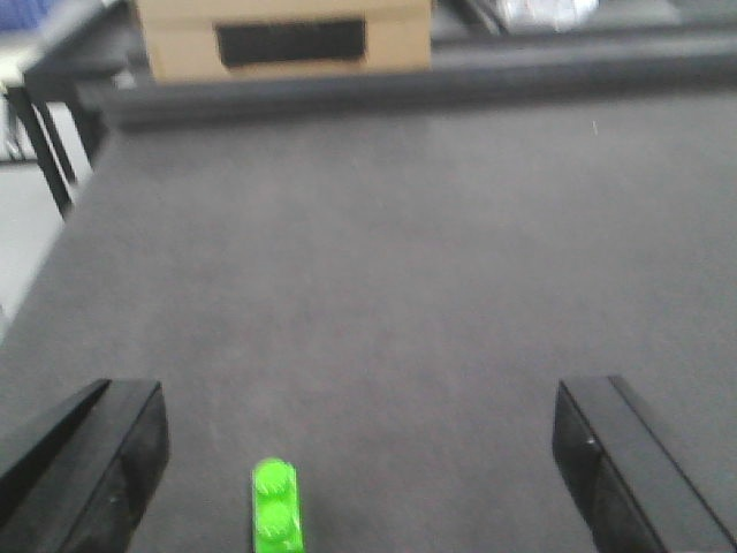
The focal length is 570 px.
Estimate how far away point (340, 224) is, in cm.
75.9
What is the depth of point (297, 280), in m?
0.670
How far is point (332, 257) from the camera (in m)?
0.702
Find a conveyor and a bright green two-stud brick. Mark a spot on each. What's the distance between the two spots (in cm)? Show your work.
Conveyor: pixel (380, 255), depth ≈ 70.0 cm
Bright green two-stud brick: pixel (278, 522), depth ≈ 39.4 cm
Difference in the image plane ≈ 20.0 cm
Depth difference = 70.0 - 39.4 = 30.6 cm
Total distance = sqrt(difference in the image plane^2 + depth difference^2) = sqrt(20.0^2 + 30.6^2) = 36.6 cm
